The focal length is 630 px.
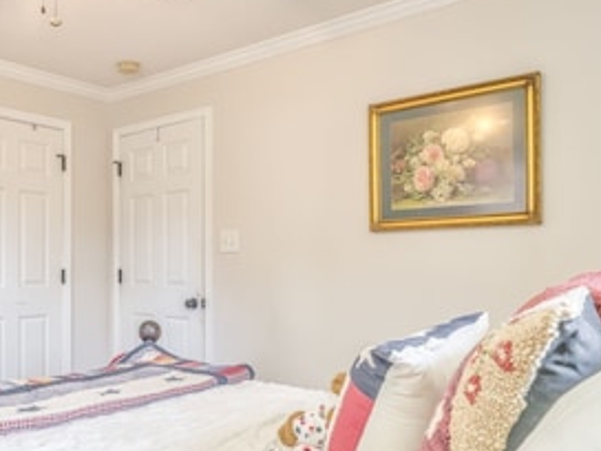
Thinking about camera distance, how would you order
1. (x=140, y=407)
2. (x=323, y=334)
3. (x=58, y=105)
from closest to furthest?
(x=140, y=407) < (x=323, y=334) < (x=58, y=105)

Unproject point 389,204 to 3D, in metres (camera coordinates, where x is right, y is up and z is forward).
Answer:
(0.40, 0.08, 3.27)

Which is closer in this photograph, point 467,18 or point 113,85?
point 467,18

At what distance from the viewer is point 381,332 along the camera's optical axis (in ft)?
10.6

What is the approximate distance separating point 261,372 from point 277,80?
165 cm

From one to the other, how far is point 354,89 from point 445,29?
1.56 ft

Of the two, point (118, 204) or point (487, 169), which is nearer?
point (487, 169)

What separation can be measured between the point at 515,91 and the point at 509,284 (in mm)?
818

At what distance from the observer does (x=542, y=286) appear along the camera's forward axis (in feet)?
9.67

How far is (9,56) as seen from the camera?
11.7 feet

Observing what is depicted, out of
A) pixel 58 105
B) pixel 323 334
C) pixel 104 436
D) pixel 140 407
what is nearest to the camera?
pixel 104 436

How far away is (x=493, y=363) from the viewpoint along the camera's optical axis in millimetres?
918

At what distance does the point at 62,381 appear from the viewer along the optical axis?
2035mm

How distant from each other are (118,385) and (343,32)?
2.23 meters

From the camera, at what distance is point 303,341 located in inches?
136

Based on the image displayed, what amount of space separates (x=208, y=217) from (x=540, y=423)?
319cm

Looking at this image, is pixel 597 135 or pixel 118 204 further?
pixel 118 204

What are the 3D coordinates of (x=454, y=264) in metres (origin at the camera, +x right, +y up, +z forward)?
(0.66, -0.20, 3.11)

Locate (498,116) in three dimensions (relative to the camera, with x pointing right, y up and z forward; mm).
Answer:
(807, 451, 3075)

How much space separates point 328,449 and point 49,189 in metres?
3.21

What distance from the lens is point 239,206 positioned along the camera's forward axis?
3.76 m

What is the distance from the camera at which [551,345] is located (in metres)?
0.90

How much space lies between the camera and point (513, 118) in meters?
3.04
